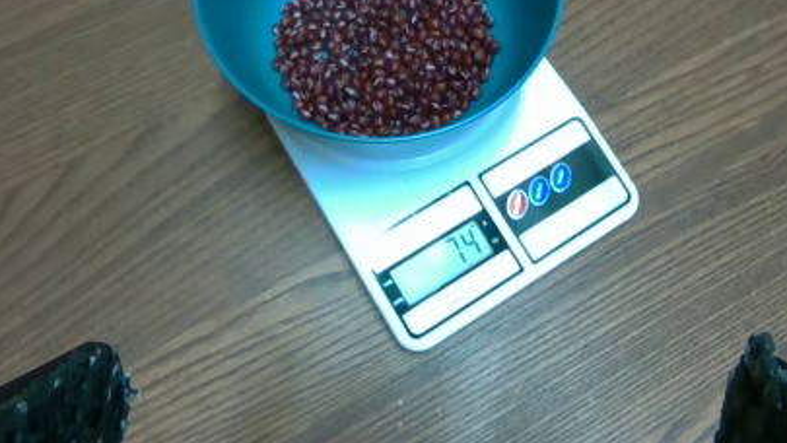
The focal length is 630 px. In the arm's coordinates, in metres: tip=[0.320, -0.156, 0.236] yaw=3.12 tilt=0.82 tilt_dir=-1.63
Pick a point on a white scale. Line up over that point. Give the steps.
White scale: at (463, 210)
Spot straight below the gripper: (411, 391)
Error right in the image ≈ 0.025 m
Error up in the image ≈ 0.090 m
Image right, in the arm's axes = (cos(yaw), sin(yaw)) = (cos(3.12), sin(3.12)) = (-1.000, 0.022)
Image up, in the arm's axes = (-sin(yaw), cos(yaw)) = (-0.022, -1.000)
Move = error right × image right + error up × image up = 0.025 × (-1.000, 0.022) + 0.090 × (-0.022, -1.000) = (-0.027, -0.089) m
New position = tip + move = (0.320, -0.156) + (-0.027, -0.089) = (0.293, -0.245) m
Distance to move = √((-0.027)² + (-0.089)²) = 0.093 m
Lined up before the move (within 0.02 m)? 0.093 ≥ 0.02, so no
